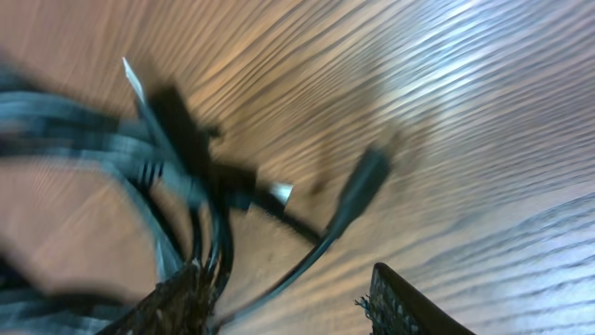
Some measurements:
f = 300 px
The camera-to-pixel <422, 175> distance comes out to 0.167 metres.
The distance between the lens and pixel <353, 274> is 0.207 metres.
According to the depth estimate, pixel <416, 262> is 0.181 metres from the camera.
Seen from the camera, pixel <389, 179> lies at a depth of 0.178 metres.
